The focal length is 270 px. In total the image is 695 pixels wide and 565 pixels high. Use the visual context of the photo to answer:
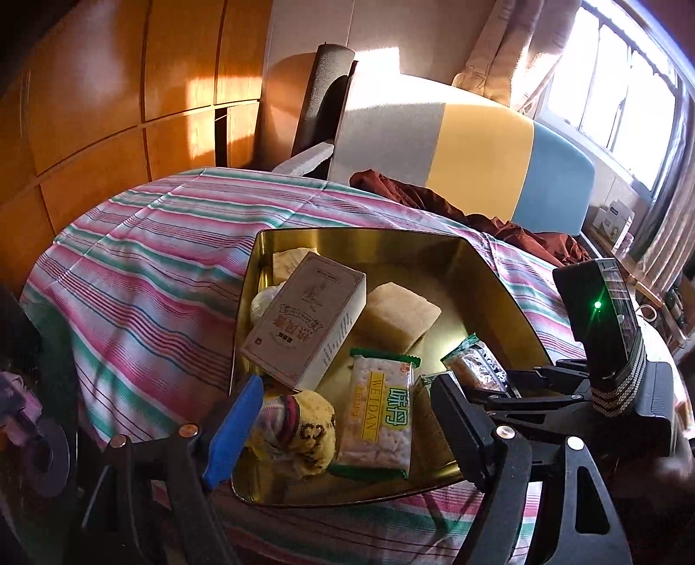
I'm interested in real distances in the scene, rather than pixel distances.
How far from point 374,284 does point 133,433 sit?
0.997ft

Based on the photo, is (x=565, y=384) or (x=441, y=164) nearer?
(x=565, y=384)

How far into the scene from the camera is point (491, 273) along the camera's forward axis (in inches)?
11.28

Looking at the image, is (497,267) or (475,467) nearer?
(475,467)

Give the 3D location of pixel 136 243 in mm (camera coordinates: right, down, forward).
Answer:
(-334, -97, 322)

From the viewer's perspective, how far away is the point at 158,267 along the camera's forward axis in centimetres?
29.5

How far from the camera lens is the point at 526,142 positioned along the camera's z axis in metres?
0.710

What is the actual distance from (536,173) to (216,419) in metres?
1.177

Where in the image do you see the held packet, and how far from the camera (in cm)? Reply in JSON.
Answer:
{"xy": [473, 363], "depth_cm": 19.7}

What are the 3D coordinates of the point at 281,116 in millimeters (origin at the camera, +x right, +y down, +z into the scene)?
(-322, -940, 1067)

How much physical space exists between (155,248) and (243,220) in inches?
5.98

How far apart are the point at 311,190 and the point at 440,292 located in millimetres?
337

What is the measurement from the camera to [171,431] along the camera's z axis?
0.164 m

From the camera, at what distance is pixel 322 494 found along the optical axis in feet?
0.506

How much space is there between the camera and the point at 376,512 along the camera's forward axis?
0.484ft

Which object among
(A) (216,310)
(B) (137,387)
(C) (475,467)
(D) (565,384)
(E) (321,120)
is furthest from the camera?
(E) (321,120)

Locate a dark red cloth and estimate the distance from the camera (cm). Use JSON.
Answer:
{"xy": [412, 194], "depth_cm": 59.3}

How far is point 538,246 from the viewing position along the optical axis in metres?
0.485

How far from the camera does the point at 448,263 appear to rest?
1.178 ft
